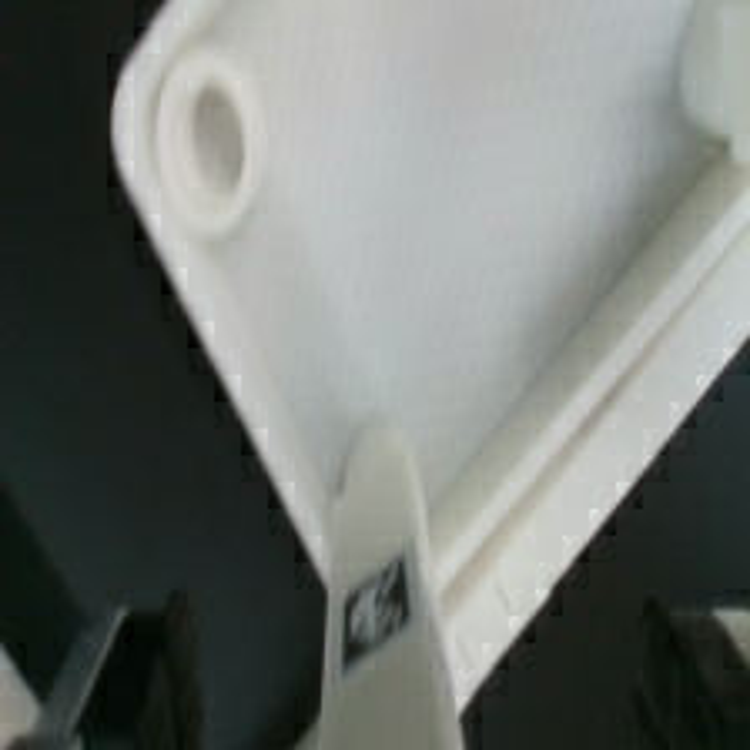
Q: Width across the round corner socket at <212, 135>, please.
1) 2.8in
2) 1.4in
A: 2)
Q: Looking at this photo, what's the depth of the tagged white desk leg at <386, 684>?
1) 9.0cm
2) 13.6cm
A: 2)
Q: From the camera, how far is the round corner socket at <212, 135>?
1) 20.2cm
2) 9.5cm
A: 1)
